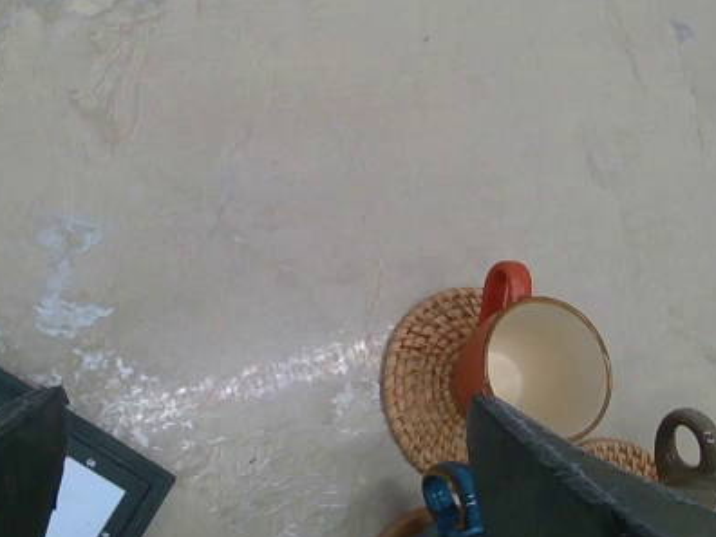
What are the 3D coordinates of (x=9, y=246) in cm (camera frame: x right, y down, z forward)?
(-15.7, -1.0, 30.6)

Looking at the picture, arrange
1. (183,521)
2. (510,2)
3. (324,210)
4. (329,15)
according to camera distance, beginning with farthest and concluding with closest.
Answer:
(510,2) > (329,15) > (324,210) > (183,521)

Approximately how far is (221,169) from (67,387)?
0.423 ft

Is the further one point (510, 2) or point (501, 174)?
point (510, 2)

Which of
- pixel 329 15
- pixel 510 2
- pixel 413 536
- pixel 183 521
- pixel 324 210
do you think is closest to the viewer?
pixel 183 521

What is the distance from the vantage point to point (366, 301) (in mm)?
358

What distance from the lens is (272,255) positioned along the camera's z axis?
34.8 cm

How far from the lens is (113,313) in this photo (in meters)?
0.314

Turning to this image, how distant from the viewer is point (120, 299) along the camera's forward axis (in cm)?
31.7

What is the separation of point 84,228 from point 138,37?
0.107m

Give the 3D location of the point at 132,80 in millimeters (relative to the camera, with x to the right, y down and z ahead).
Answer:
(-113, -94, 348)

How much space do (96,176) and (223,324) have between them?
93 millimetres

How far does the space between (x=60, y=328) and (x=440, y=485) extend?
18.1cm

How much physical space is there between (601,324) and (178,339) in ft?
0.766

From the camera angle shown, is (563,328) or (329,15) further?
(329,15)

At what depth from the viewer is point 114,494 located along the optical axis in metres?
0.275

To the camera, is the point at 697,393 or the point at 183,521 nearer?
the point at 183,521

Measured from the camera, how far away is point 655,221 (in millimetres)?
436

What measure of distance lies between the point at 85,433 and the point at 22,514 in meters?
0.171

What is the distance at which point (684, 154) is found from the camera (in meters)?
0.459

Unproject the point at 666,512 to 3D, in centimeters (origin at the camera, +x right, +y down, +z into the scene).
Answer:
(3.8, 3.0, 8.8)

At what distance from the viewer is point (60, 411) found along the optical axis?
0.140 meters

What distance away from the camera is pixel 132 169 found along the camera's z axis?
0.336 m
